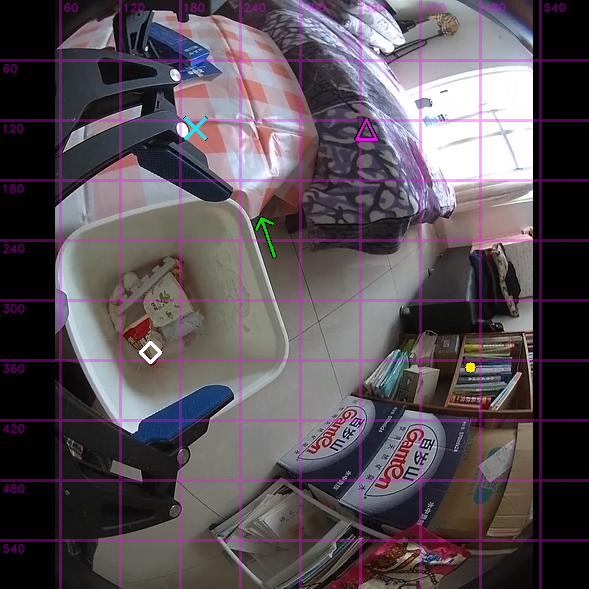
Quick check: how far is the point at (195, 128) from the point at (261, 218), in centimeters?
The distance is about 37.9 cm.
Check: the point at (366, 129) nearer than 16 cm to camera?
no
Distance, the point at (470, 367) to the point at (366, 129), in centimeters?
Just about 90.4 cm.
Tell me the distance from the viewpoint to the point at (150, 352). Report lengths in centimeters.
Its depth is about 34.5 cm.
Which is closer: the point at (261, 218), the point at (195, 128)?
The closer one is the point at (195, 128).
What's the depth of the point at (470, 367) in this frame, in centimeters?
67.1 cm from the camera.
